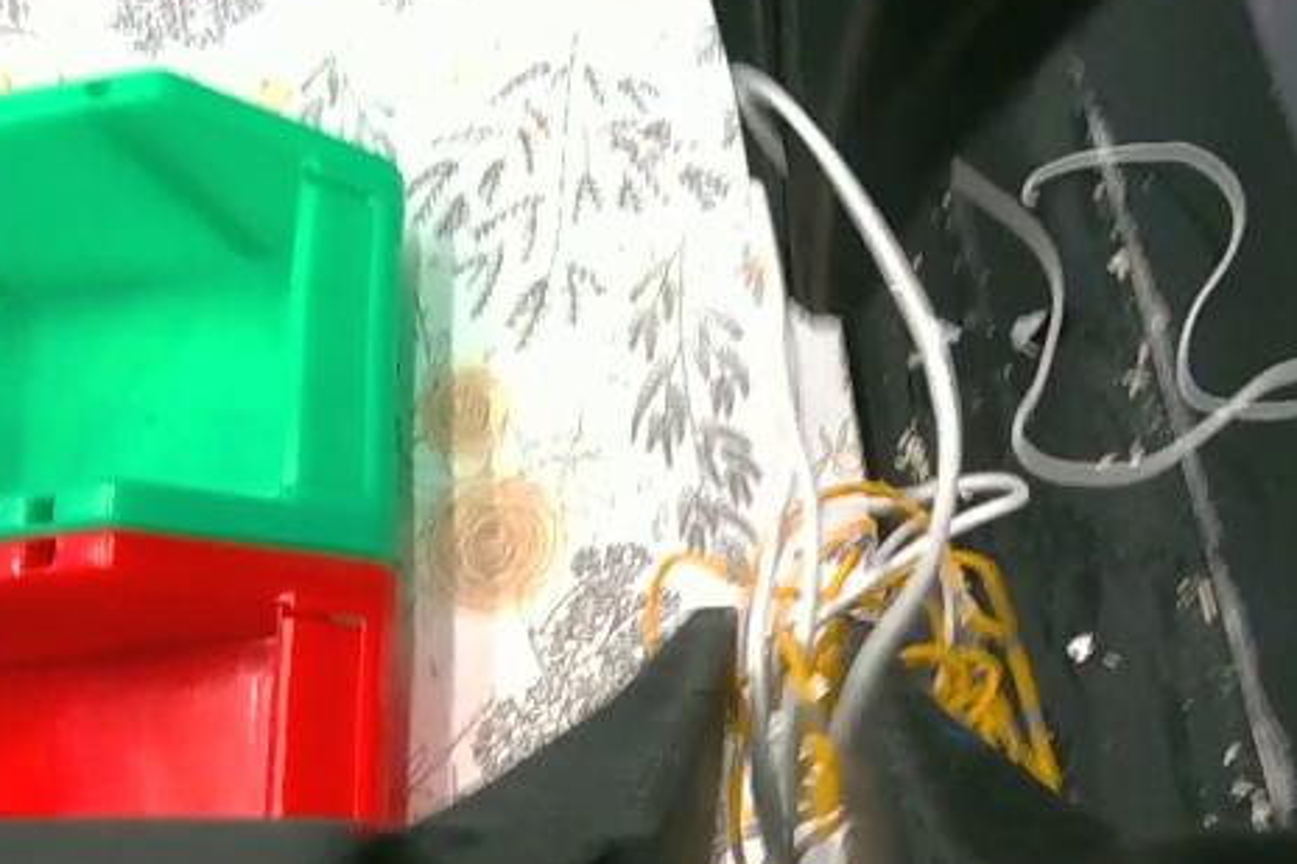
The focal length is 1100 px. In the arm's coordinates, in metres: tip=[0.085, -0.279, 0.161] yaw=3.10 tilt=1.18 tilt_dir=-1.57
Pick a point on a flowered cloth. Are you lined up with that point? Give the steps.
Flowered cloth: at (476, 1)
Where the gripper would land if it went straight down: (849, 743)
Offset right in the image: about -0.123 m
Offset up in the image: about 0.243 m
Image right, in the arm's axes = (cos(yaw), sin(yaw)) = (cos(3.10), sin(3.10)) = (-0.999, 0.042)
Image up, in the arm's axes = (-sin(yaw), cos(yaw)) = (-0.042, -0.999)
Move = offset right * image right + offset up * image up = -0.123 * (-0.999, 0.042) + 0.243 * (-0.042, -0.999) = (0.113, -0.248) m
New position = tip + move = (0.085, -0.279) + (0.113, -0.248) = (0.198, -0.527) m
Length of the move = sqrt(0.113^2 + (-0.248)^2) = 0.273 m
Lined up (within 0.02 m)? 0.273 >= 0.02, so no
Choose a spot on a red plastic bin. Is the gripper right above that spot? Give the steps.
Red plastic bin: at (118, 678)
Where the gripper would land if it went straight down: (849, 743)
Offset right in the image: about -0.209 m
Offset up in the image: about 0.017 m
Image right, in the arm's axes = (cos(yaw), sin(yaw)) = (cos(3.10), sin(3.10)) = (-0.999, 0.042)
Image up, in the arm's axes = (-sin(yaw), cos(yaw)) = (-0.042, -0.999)
Move = offset right * image right + offset up * image up = -0.209 * (-0.999, 0.042) + 0.017 * (-0.042, -0.999) = (0.208, -0.026) m
New position = tip + move = (0.085, -0.279) + (0.208, -0.026) = (0.293, -0.305) m
Length of the move = sqrt(0.208^2 + (-0.026)^2) = 0.210 m
Lined up (within 0.02 m)? 0.210 >= 0.02, so no
